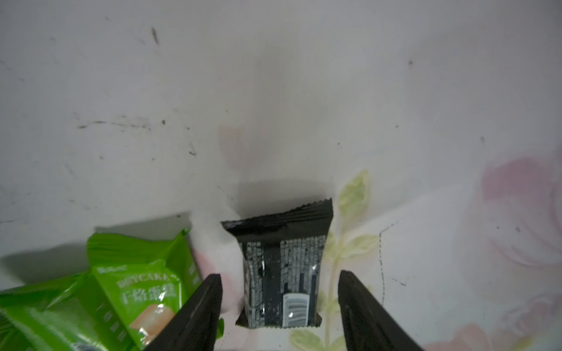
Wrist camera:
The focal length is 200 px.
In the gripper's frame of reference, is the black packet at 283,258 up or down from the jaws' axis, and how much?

8 millimeters up.

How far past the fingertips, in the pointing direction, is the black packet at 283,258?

About 8 millimeters.

